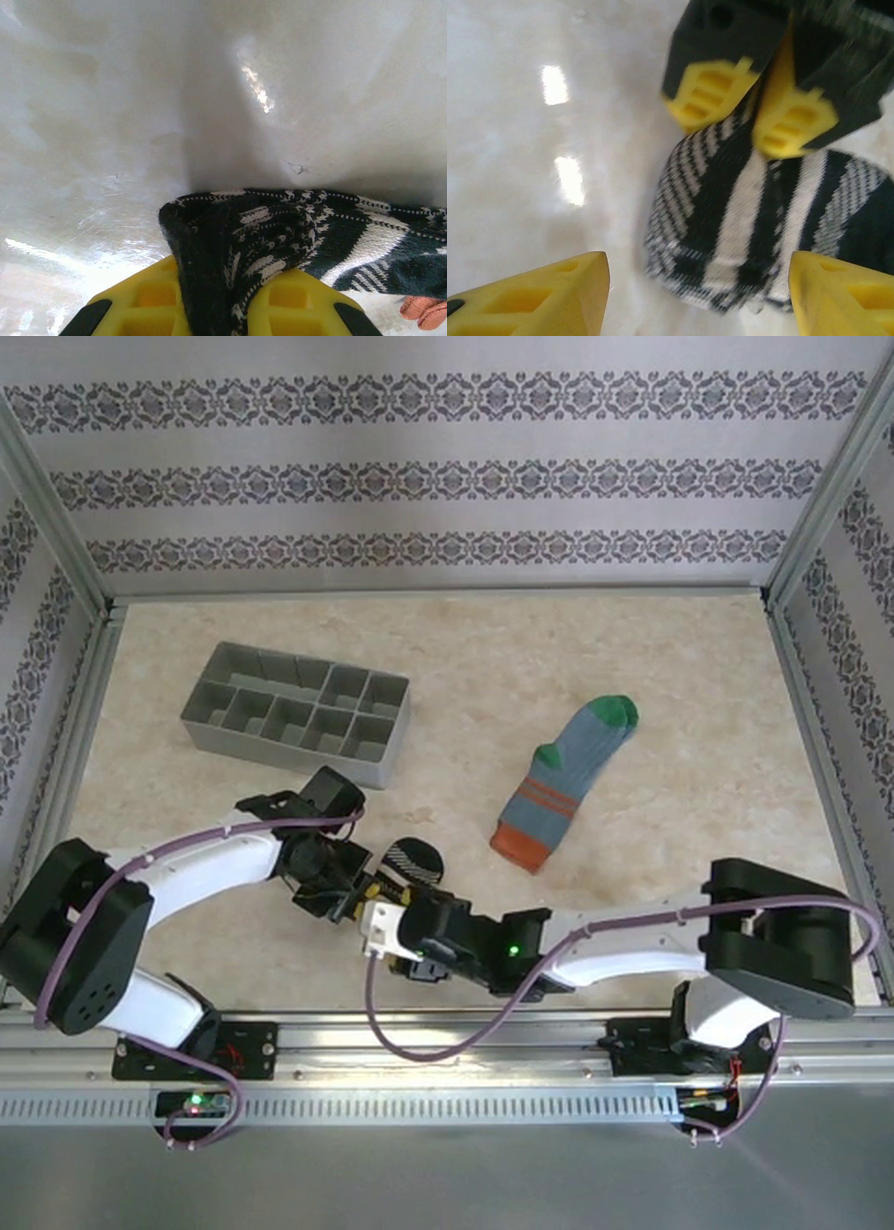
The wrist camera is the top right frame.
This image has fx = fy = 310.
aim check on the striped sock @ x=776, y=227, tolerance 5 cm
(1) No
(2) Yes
2
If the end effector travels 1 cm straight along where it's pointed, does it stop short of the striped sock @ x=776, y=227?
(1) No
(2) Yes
2
